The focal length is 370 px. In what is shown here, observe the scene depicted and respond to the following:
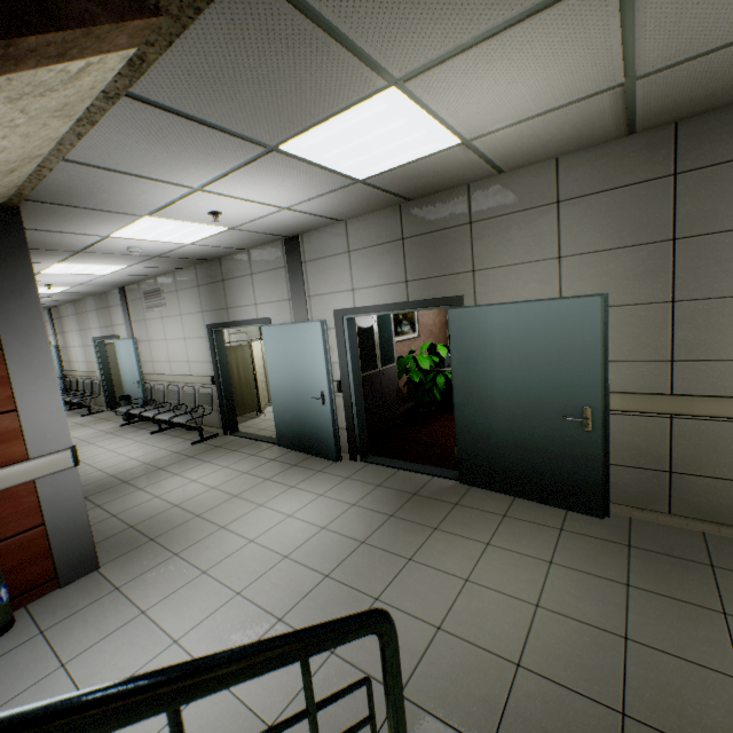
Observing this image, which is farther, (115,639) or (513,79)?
(115,639)

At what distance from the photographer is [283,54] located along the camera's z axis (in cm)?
166

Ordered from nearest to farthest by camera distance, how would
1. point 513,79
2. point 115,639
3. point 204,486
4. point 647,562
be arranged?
1. point 513,79
2. point 115,639
3. point 647,562
4. point 204,486

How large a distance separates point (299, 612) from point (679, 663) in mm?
2329

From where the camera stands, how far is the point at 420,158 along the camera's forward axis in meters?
3.00

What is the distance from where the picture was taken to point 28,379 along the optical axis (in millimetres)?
3010

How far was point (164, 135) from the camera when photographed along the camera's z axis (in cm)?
224

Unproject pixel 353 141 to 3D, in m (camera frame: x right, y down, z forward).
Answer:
(-0.09, -1.57, 2.56)

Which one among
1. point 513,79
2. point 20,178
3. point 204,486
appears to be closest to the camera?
point 513,79

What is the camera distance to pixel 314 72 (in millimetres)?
1803

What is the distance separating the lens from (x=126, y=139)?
224 cm

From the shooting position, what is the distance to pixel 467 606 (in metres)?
2.58

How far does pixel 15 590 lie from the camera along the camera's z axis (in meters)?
2.98

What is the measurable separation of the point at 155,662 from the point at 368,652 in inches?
54.8

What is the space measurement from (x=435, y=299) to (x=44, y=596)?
457 cm

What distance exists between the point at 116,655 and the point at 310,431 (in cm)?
333

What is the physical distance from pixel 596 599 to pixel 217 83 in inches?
152

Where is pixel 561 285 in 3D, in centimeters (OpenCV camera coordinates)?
(182, -75, 342)

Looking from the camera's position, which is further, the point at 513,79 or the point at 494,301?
the point at 494,301

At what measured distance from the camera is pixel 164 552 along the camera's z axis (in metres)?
3.56

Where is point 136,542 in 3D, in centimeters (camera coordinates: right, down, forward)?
(-237, 182, 379)

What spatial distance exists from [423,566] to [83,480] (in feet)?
17.9

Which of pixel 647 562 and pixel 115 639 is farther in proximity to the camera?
pixel 647 562
